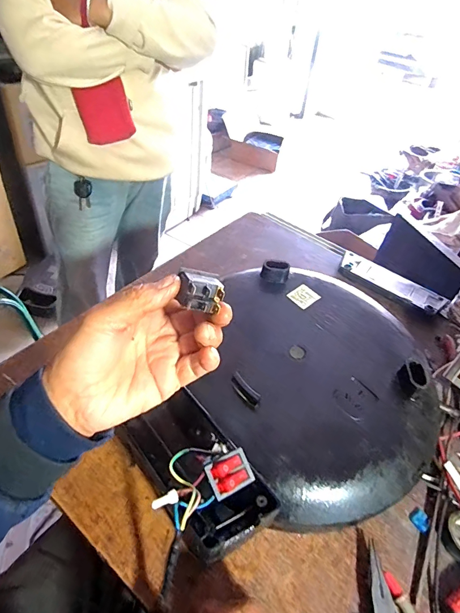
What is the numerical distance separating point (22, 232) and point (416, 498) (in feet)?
6.226

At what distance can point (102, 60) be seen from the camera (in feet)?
2.280

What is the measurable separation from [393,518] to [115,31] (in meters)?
0.851

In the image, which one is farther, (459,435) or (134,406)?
(459,435)

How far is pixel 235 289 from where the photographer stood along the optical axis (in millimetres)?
481

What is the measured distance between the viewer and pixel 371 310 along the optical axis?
0.475 m

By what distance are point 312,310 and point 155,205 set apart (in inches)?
28.15

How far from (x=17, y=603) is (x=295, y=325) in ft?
1.780

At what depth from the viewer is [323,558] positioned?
37.3 centimetres

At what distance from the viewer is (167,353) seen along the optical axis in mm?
300

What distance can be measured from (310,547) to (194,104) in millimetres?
2071

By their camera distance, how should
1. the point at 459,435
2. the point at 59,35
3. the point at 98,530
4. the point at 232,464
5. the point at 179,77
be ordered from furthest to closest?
the point at 179,77, the point at 59,35, the point at 459,435, the point at 98,530, the point at 232,464

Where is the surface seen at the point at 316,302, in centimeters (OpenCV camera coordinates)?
(10.9, -0.6, 47.8)

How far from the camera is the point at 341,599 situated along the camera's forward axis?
13.86 inches

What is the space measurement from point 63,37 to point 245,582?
831 mm

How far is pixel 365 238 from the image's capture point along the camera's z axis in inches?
79.92

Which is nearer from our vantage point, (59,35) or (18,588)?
(18,588)

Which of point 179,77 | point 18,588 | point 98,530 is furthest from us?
point 179,77

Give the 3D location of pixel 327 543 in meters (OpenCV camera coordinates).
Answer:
(0.095, 0.233, 0.381)

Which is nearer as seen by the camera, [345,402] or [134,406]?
[134,406]

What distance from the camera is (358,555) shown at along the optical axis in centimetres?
37.8

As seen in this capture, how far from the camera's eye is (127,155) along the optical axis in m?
0.819

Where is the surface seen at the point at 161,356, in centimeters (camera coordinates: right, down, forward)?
(-5.5, 3.9, 29.8)
